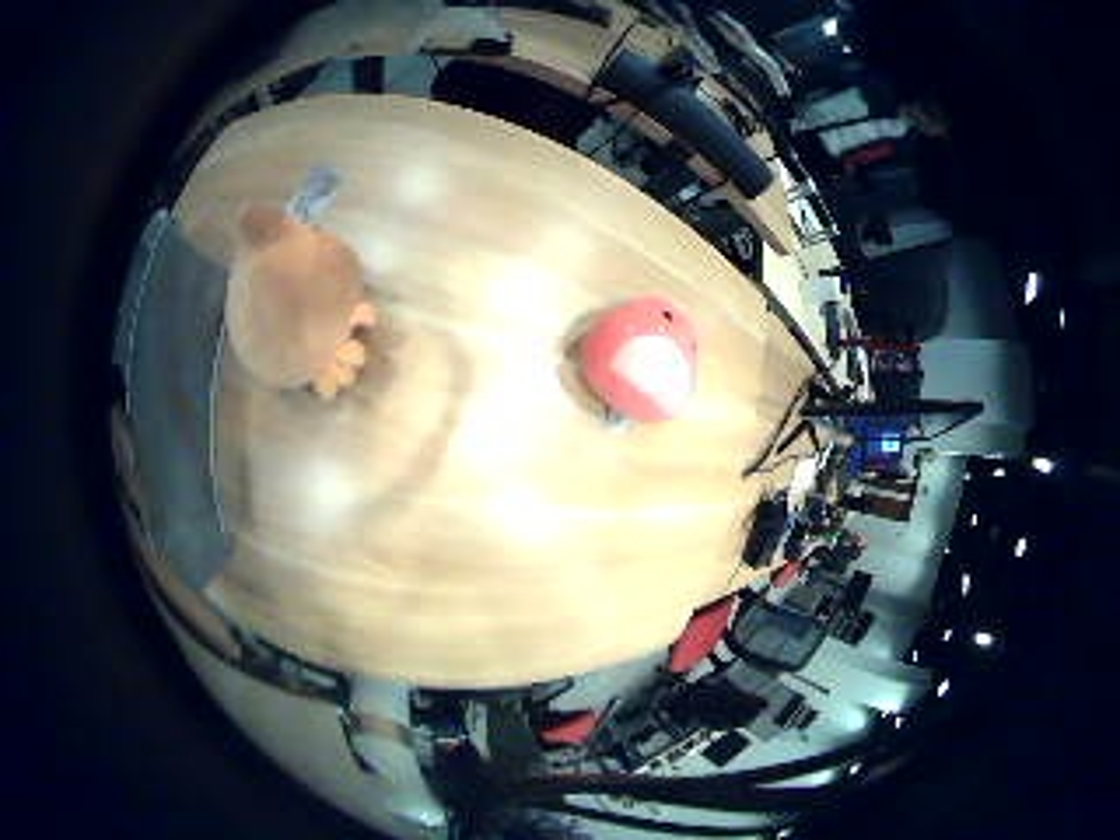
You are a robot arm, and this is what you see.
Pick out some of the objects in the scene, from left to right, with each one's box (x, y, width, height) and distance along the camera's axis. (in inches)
- red plush toy: [581, 298, 115, 122], 8.3 in
- red chair: [770, 560, 35, 28], 52.4 in

